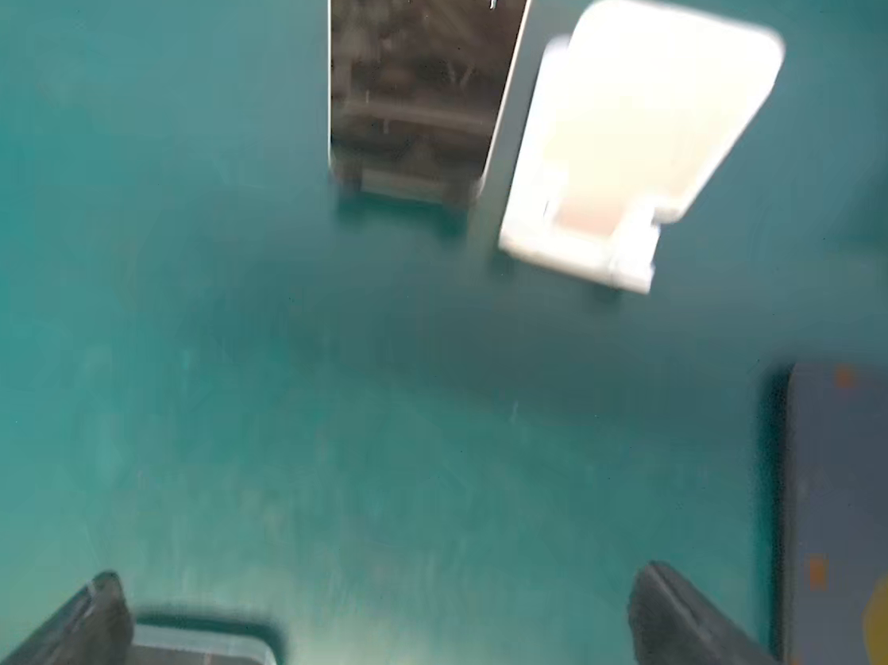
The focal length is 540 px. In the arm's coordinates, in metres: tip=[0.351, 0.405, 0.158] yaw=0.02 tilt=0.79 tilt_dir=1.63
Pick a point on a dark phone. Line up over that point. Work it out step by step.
Dark phone: pixel (874, 514)
Where the gripper would land: (377, 531)
Offset right in the image ≈ 0.209 m
Offset up in the image ≈ 0.004 m
Image right, in the arm's axes = (cos(yaw), sin(yaw)) = (cos(0.02), sin(0.02)) = (1.000, 0.020)
Image up, in the arm's axes = (-sin(yaw), cos(yaw)) = (-0.020, 1.000)
Move = offset right * image right + offset up * image up = 0.209 * (1.000, 0.020) + 0.004 * (-0.020, 1.000) = (0.209, 0.008) m
Goal = tip + move = (0.351, 0.405) + (0.209, 0.008) = (0.560, 0.413) m
Distance to move = sqrt(0.209^2 + 0.008^2) = 0.209 m
Lined up before moving (within 0.02 m)? 0.209 >= 0.02, so no
